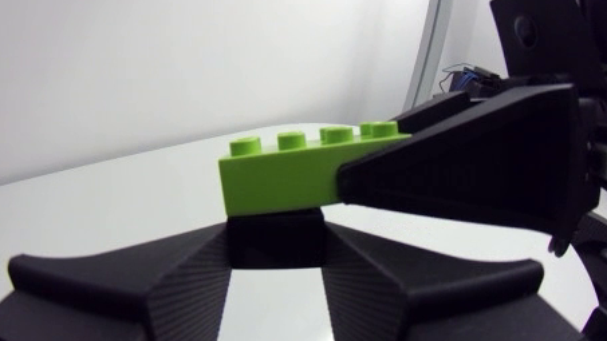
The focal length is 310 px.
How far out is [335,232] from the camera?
92mm

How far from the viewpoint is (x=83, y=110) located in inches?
18.20

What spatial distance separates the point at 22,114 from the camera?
369 mm

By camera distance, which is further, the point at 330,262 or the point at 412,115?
the point at 412,115

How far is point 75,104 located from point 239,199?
550 mm

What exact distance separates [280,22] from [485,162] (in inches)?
27.79

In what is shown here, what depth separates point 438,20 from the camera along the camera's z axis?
0.75 metres

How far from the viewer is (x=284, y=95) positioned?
81.8cm

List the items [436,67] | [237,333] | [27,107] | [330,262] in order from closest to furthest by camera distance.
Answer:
[330,262]
[237,333]
[27,107]
[436,67]

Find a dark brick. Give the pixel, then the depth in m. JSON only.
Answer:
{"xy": [276, 237], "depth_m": 0.102}

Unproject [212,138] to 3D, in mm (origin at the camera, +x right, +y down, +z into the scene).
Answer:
(-213, -74, 688)

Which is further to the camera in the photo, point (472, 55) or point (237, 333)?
point (472, 55)

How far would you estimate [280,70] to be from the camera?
762mm

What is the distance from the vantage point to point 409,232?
52.3 cm

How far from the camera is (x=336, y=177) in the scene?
9.5 centimetres

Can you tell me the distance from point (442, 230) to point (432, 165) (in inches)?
20.37

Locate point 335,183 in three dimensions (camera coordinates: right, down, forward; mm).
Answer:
(10, 4, 96)

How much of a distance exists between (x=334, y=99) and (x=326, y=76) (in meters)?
0.10
